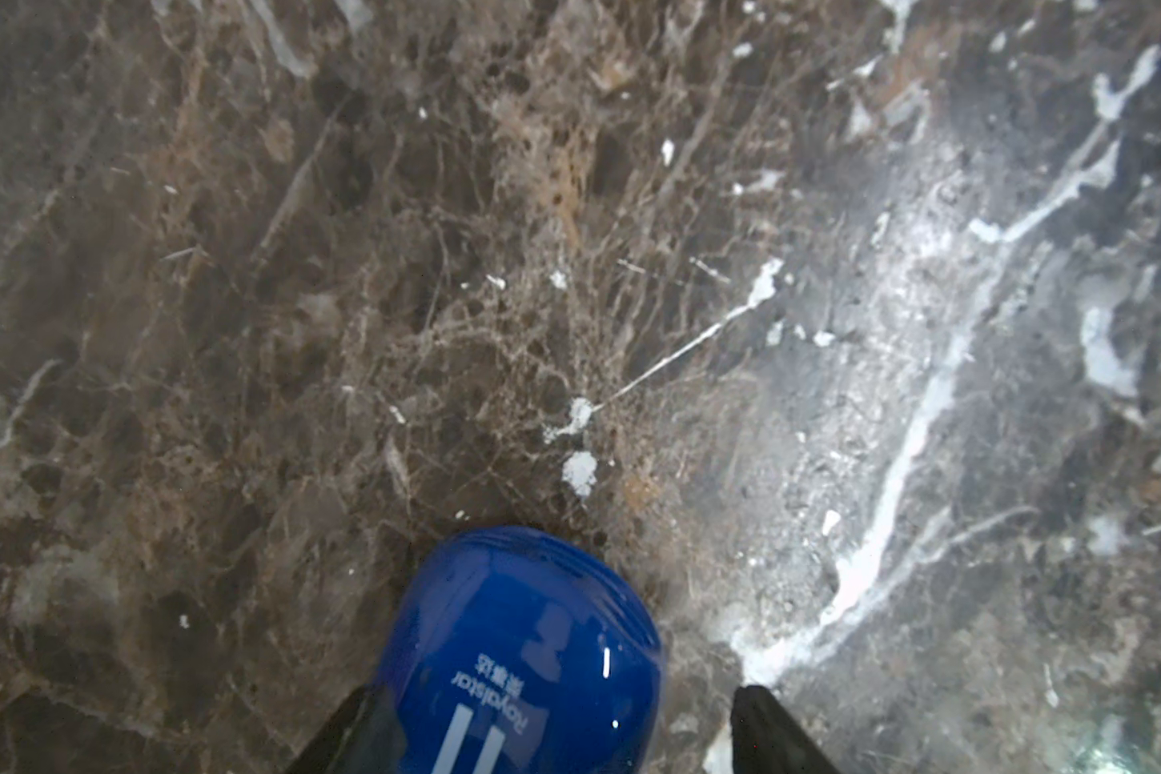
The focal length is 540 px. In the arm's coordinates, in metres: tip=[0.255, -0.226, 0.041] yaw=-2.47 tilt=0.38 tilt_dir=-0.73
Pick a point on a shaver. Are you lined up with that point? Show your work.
Shaver: pixel (516, 625)
Spot straight below the gripper: (562, 707)
Offset right in the picture: about -0.009 m
Offset up in the picture: about 0.012 m
Picture right, in the arm's axes = (cos(yaw), sin(yaw)) = (cos(-2.47), sin(-2.47)) = (-0.783, -0.622)
Picture up, in the arm's axes = (-sin(yaw), cos(yaw)) = (0.622, -0.783)
Move = offset right * picture right + offset up * picture up = -0.009 * (-0.783, -0.622) + 0.012 * (0.622, -0.783) = (0.015, -0.004) m
New position = tip + move = (0.255, -0.226) + (0.015, -0.004) = (0.270, -0.230) m
Distance to move = sqrt(0.015^2 + (-0.004)^2) = 0.016 m
Lined up (within 0.02 m)? 0.016 < 0.02, so yes
